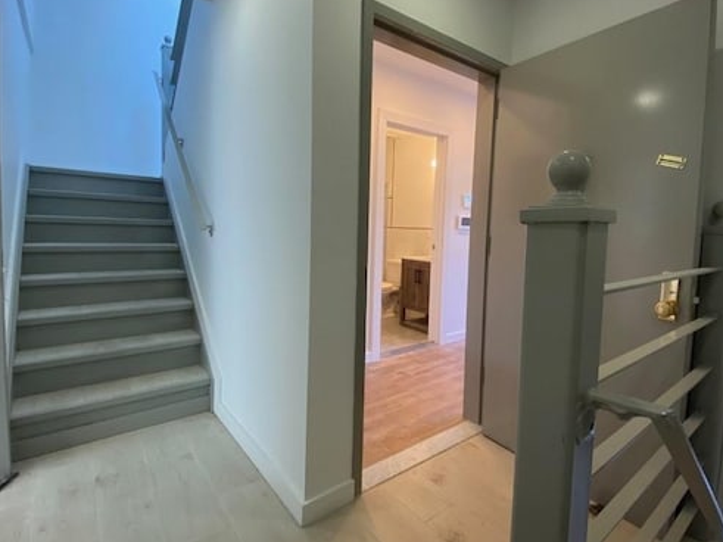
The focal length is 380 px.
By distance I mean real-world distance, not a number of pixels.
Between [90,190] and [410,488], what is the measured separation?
3560 mm

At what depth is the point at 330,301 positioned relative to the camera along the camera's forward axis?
62.2 inches

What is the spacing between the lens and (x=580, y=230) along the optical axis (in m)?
0.68

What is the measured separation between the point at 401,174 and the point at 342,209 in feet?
13.4

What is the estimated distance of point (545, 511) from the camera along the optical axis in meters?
0.79

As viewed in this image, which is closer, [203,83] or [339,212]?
[339,212]

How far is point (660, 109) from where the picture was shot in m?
1.44

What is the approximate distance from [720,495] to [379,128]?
3009 mm

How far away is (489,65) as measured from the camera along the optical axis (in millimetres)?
2034

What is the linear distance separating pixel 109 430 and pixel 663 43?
3.22 meters

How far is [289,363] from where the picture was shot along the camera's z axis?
66.6 inches

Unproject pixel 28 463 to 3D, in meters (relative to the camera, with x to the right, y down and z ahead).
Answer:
(-1.62, 0.93, 2.00)

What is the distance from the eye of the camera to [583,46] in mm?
1670

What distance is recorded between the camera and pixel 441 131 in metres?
3.70

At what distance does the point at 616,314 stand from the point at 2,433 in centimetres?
279

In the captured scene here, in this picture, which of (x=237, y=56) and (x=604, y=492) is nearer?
(x=604, y=492)

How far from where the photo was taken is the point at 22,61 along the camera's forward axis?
9.43 feet

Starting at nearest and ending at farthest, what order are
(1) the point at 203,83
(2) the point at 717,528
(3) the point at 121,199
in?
(2) the point at 717,528
(1) the point at 203,83
(3) the point at 121,199

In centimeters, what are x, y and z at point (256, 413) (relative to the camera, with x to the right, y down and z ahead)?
(-52, 71, 200)

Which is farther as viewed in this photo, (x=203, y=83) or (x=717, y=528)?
(x=203, y=83)

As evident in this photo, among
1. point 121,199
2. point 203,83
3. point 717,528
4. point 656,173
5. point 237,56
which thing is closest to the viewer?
point 717,528

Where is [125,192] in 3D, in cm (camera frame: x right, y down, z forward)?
(-220, -75, 365)

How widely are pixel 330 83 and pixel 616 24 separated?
1.41 metres
